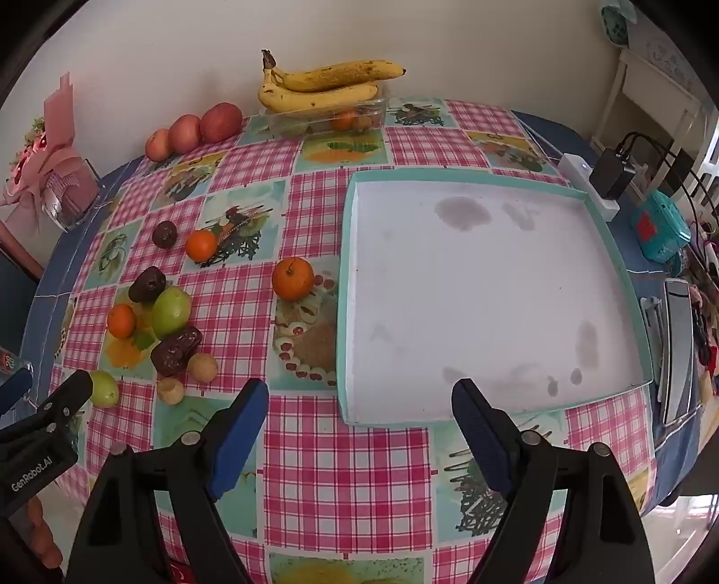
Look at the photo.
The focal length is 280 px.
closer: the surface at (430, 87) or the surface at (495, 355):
surface at (495, 355)
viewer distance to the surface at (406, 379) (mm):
199
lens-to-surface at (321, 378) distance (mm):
207
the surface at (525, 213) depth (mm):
257
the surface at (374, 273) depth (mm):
238
